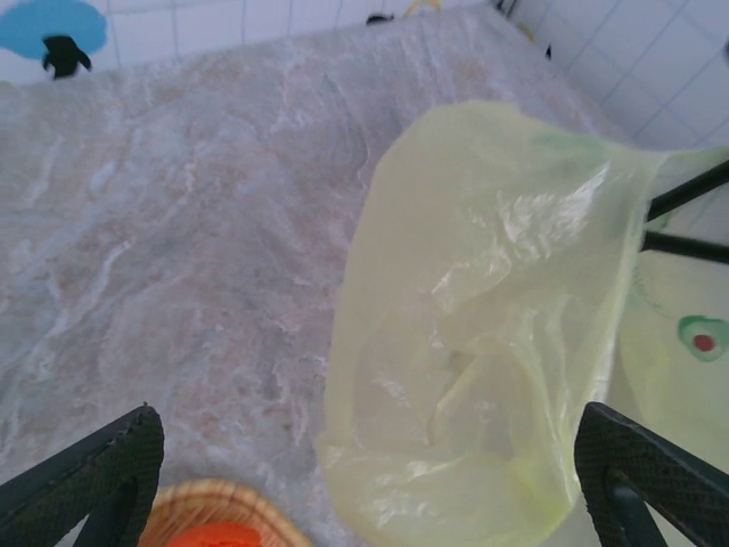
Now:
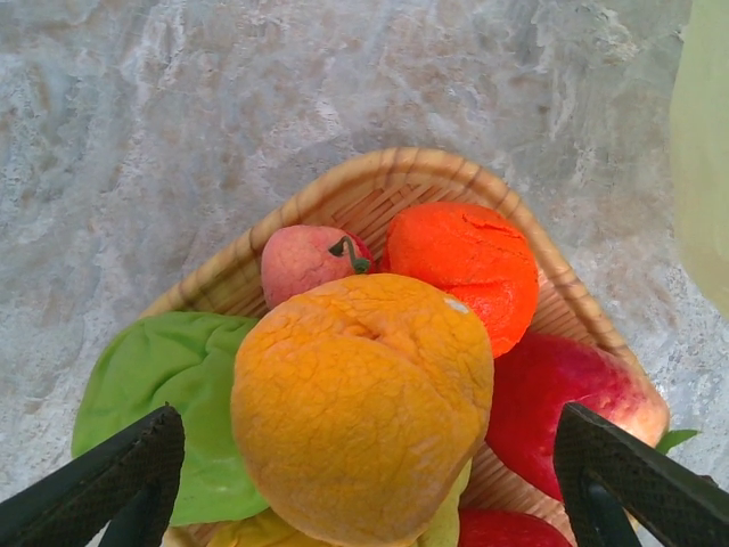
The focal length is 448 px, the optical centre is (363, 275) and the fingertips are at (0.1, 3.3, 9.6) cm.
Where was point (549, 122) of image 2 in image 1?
[293, 434]
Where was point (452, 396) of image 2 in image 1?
out of view
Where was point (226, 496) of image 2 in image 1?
out of view
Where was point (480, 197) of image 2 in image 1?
[240, 507]
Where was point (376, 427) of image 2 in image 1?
out of view
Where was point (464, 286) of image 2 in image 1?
out of view
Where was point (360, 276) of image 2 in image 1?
out of view
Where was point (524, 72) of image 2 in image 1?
[271, 405]
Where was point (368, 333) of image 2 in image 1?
out of view
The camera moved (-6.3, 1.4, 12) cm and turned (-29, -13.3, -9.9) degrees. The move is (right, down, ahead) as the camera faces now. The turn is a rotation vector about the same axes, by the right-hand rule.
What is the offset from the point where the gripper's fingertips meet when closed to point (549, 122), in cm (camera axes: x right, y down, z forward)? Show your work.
Same point in image 1: (293, 434)
Lens distortion: small
Without the rotation = (293, 434) rotated by (29, 13.3, 9.9) degrees = (395, 195)
Shift in x = 395 - 549 = -154 px
Pixels from centre = 395 - 363 = 32 px
Depth = (focal length · move right - pixels from centre · move ahead) / shift = (448 · (-6.3) - 32 · 12) / (-154) = (-2822.4 - 384) / (-154) = -3206.4 / (-154) = 20.8 cm
Right of the camera = (x - centre x) · depth / focal length = (549 - 363) · 20.8 / 448 = 8.6 cm
Down from the camera = (y - centre y) · depth / focal length = (122 - 275) · 20.8 / 448 = -7.1 cm
From the fingertips = (right, down, depth) - fingertips = (8.6, -7.1, 20.8) - (0.1, 3.3, 9.6) = (8.5, -10.4, 11.2) cm
Between the fingers? no
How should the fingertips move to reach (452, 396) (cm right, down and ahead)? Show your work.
Same point in image 1: out of view, so can't triangulate
Depth by eye ≈ 10.4 cm
Right of the camera = (x - centre x) · depth / focal length = (452 - 363) · 10.4 / 448 = 2.1 cm
Down from the camera = (y - centre y) · depth / focal length = (396 - 275) · 10.4 / 448 = 2.8 cm
From the fingertips = (right, down, depth) - fingertips = (2.1, 2.8, 10.4) - (0.1, 3.3, 9.6) = (2.0, -0.5, 0.8) cm
Between the fingers? maybe
